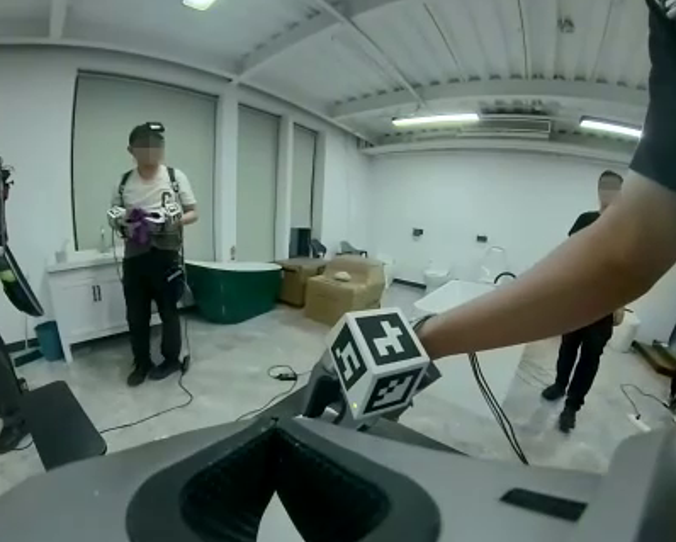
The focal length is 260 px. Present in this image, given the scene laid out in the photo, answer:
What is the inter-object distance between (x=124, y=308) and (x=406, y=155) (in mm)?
4936

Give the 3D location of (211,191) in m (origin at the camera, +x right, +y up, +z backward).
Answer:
(-1.457, 0.988, -2.749)

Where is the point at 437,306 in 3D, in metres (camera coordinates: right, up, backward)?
(0.732, -0.250, -1.891)

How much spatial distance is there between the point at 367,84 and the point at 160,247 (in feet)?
10.699

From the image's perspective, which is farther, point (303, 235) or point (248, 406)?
point (303, 235)

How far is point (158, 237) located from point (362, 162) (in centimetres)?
449.5

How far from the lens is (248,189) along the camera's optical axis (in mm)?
3168

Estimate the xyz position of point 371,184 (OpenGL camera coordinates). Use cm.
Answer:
(69.0, 171.9, -515.2)

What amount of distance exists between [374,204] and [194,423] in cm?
482.3

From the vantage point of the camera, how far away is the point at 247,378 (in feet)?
5.257

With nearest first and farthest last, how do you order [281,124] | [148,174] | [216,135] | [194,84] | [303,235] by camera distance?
1. [148,174]
2. [194,84]
3. [216,135]
4. [281,124]
5. [303,235]

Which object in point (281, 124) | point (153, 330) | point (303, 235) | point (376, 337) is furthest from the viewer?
point (303, 235)

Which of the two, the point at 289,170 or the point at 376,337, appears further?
the point at 289,170

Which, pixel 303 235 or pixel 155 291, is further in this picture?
pixel 303 235

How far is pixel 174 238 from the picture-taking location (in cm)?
126.7

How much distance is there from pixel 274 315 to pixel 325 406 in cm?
254.3

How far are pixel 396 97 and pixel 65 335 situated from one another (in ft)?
14.656

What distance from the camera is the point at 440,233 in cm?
461.3

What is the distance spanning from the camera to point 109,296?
151.6cm

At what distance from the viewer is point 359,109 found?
351.1 centimetres

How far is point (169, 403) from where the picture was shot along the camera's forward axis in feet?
3.897

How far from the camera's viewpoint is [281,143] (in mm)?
3422

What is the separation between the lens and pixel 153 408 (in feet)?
3.652
